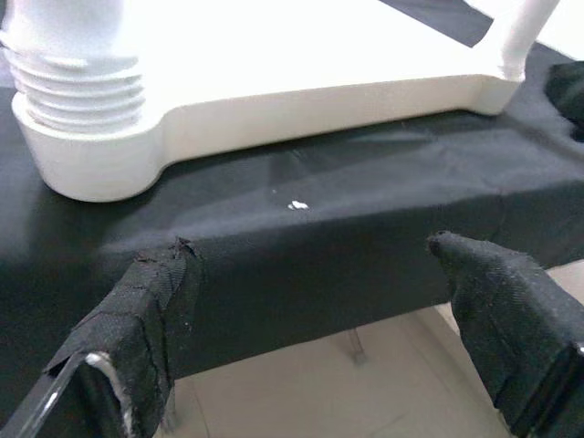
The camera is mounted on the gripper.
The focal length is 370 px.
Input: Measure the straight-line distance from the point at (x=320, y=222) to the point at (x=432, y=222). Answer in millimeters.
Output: Somewhere around 82 millimeters.
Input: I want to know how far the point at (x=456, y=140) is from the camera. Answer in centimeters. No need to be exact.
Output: It's roughly 30 centimeters from the lens.
